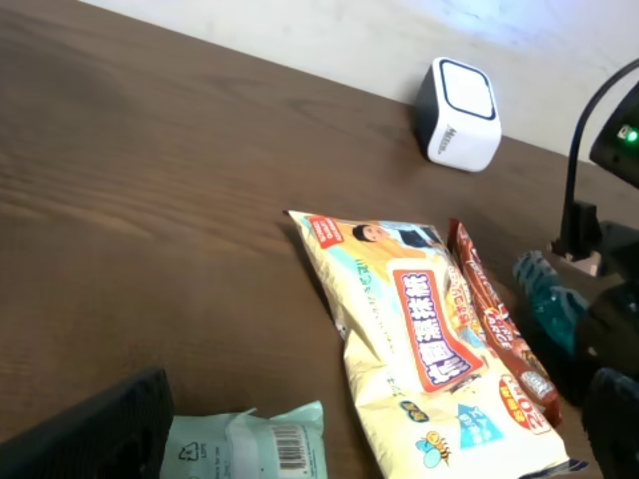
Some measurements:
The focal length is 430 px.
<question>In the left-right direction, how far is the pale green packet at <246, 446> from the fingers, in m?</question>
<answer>Maybe 0.057 m left.</answer>
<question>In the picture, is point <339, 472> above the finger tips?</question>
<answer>No.</answer>
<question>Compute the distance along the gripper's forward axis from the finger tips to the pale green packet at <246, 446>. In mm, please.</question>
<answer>62 mm in the pointing direction.</answer>
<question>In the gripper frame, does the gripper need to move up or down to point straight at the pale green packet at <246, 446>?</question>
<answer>You'd move down.</answer>
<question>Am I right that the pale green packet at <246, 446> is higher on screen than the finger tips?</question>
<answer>No.</answer>
